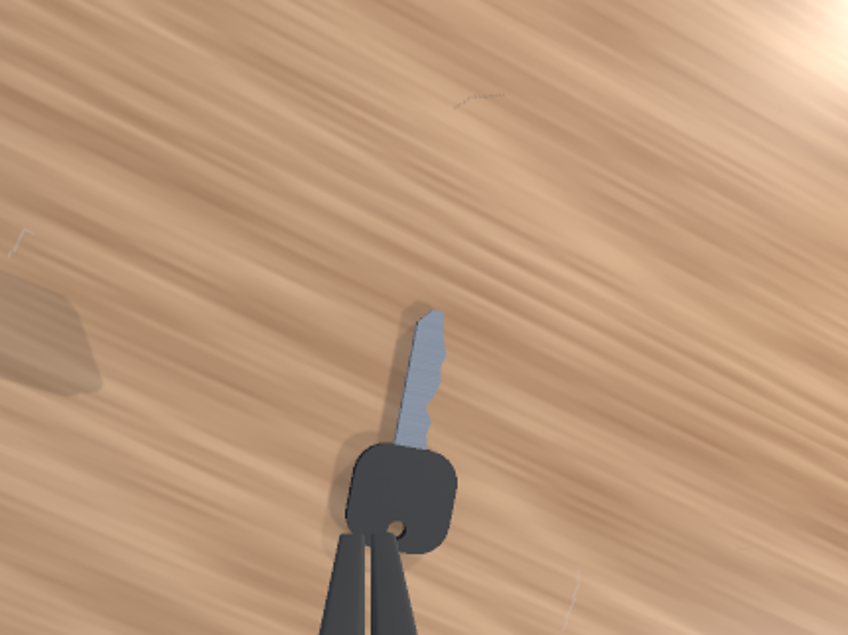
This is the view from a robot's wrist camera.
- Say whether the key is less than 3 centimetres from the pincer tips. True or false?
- false
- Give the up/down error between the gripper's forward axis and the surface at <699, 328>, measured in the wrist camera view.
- 2.2 centimetres up
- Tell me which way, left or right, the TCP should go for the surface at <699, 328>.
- right
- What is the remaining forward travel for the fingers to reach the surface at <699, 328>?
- 6.7 centimetres
